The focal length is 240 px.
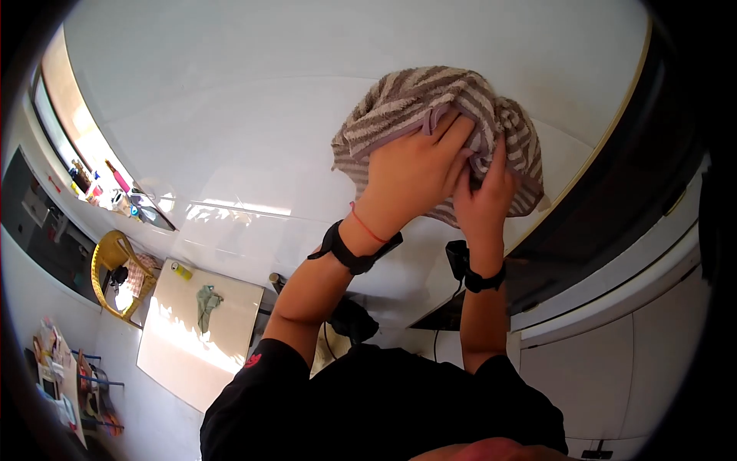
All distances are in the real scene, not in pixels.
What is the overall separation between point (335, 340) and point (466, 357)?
801 mm

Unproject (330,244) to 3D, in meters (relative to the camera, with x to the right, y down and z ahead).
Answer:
(-0.035, 0.020, 0.282)

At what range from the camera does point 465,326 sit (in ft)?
1.192

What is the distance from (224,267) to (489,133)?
4.496ft

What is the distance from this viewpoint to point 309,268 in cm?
31.4

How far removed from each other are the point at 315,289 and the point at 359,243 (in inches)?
3.80

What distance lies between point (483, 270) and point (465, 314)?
11.0 centimetres

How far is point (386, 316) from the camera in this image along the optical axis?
1.510 m

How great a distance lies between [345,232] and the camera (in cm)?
28.0

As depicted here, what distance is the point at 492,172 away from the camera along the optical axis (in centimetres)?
22.9

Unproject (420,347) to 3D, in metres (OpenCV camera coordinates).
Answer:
(0.412, 0.814, 1.421)

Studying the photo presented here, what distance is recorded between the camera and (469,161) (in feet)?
0.802

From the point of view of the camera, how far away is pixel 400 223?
25.5cm

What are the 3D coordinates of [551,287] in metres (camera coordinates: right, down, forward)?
(1.096, 0.341, 0.985)

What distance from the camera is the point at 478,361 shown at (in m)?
0.318

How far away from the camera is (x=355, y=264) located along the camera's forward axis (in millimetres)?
287
